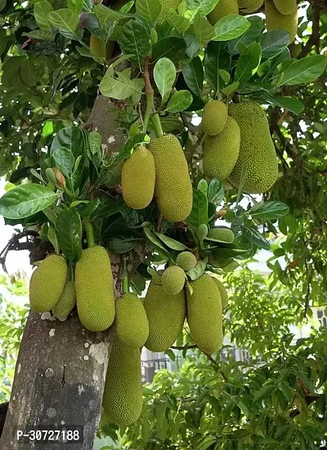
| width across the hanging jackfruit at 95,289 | 0.10 m |
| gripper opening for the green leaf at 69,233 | 0.07 m |
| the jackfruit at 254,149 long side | 0.29 m |
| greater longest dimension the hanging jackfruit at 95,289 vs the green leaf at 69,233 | the hanging jackfruit |
